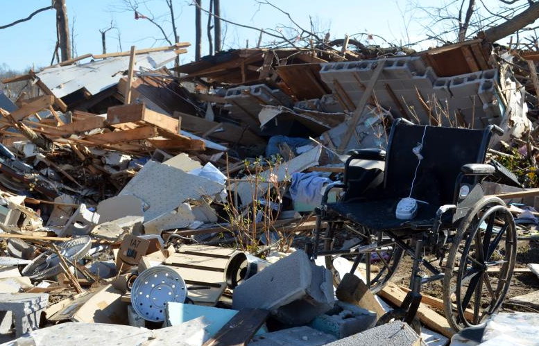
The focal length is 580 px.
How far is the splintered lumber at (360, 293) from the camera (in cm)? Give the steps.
Edges: (336, 288), (385, 311)
Actual size ≈ 34.3 cm
Size in the image = √((385 - 336)² + (311 - 288)²) = 54 px
Distance from the camera = focal length × actual size / size in the image = 580 × 34.3 / 54 = 368.4 cm
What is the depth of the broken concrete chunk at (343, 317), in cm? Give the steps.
Edges: (310, 326), (376, 314)
Actual size ≈ 38.3 cm
Size in the image = √((376 - 310)² + (326 - 314)²) = 67 px
Distance from the camera = focal length × actual size / size in the image = 580 × 38.3 / 67 = 331.6 cm
